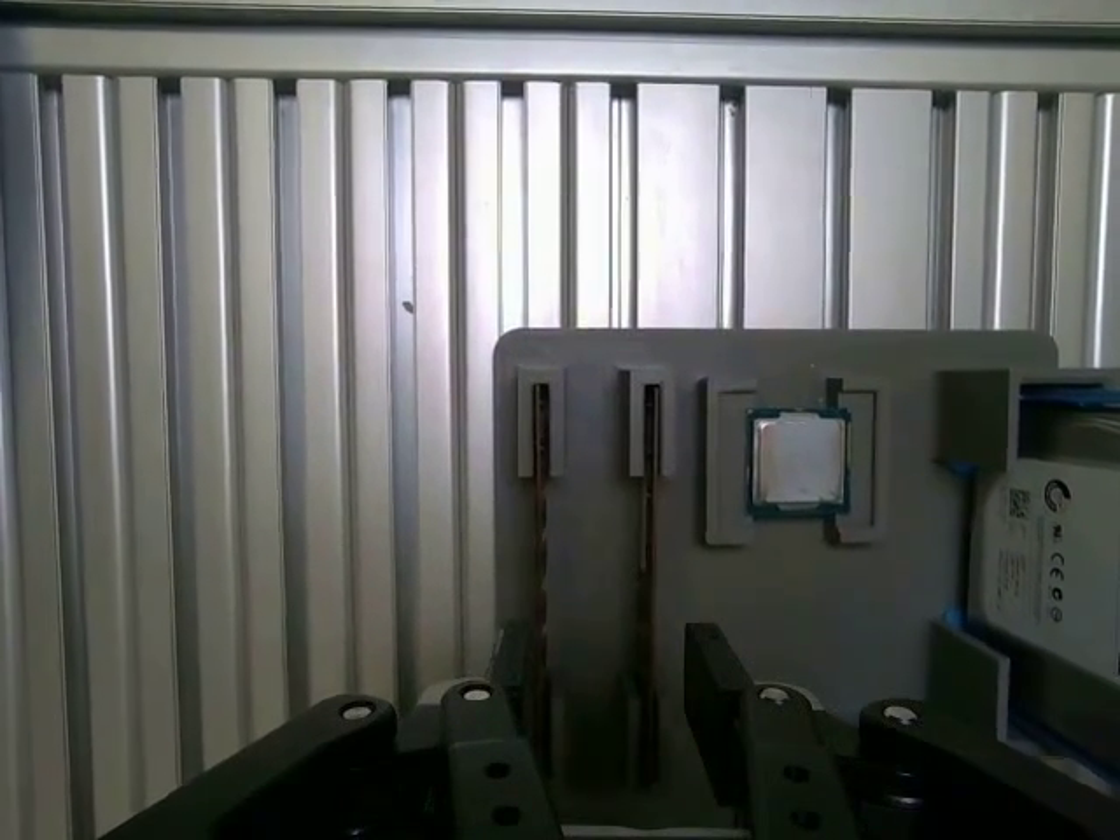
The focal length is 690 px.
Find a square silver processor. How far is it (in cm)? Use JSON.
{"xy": [800, 462], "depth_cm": 23.9}
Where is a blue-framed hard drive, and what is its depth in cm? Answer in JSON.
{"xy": [1049, 560], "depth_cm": 21.2}
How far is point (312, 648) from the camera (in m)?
0.256
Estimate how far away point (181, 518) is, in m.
0.251
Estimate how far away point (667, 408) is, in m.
0.226
